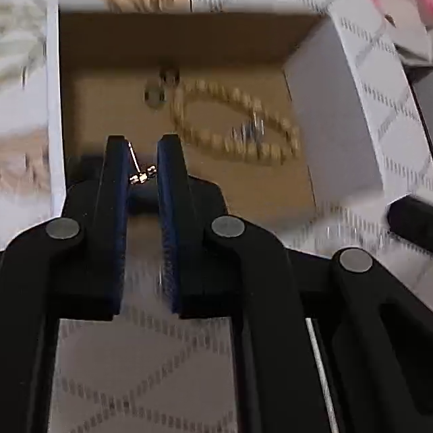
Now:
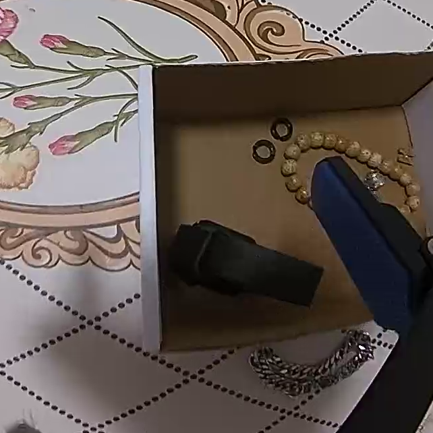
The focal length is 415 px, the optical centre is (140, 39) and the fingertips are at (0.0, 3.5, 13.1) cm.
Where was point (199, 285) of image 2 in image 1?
[100, 206]
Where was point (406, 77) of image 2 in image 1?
[280, 34]
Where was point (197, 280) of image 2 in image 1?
[98, 197]
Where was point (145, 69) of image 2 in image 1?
[52, 10]
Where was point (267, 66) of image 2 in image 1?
[156, 16]
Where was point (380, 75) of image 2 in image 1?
[257, 31]
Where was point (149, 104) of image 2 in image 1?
[55, 41]
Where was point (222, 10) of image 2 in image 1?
out of view
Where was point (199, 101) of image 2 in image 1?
[98, 46]
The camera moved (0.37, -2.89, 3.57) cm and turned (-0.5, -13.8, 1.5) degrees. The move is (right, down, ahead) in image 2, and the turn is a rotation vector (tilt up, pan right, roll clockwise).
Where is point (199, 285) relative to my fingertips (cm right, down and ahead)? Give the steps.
Match in image 1: (100, 206)
Lens distortion: too large to triangulate
Depth ≈ 16.9 cm
Right of the camera ≈ 2.8 cm
Down from the camera ≈ 11.6 cm
Offset = (right, down, depth) − fingertips = (2.8, 11.6, 16.9) − (0.0, 3.5, 13.1) = (2.8, 8.1, 3.8) cm
Between the fingers? no
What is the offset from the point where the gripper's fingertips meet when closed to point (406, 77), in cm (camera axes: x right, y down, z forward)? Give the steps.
Match in image 1: (280, 34)
Lens distortion: too large to triangulate
Depth ≈ 19.5 cm
Right of the camera ≈ 14.7 cm
Down from the camera ≈ 2.1 cm
Offset = (right, down, depth) − fingertips = (14.7, 2.1, 19.5) − (0.0, 3.5, 13.1) = (14.7, -1.4, 6.4) cm
Between the fingers? no
